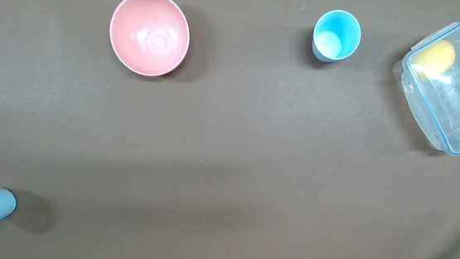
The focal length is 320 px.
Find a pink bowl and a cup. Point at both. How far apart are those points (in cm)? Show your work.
Pink bowl: at (150, 31), depth: about 56.8 cm
Cup: at (337, 30), depth: about 56.4 cm
Gap across the image: about 33.3 cm
Depth gap = 56.8 - 56.4 = 0.4 cm
Total distance = sqrt(gap across the image^2 + depth gap^2) = sqrt(33.3^2 + 0.4^2) = 33.3 cm
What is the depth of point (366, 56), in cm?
59.1
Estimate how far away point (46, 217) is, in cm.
64.1
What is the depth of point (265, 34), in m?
0.582
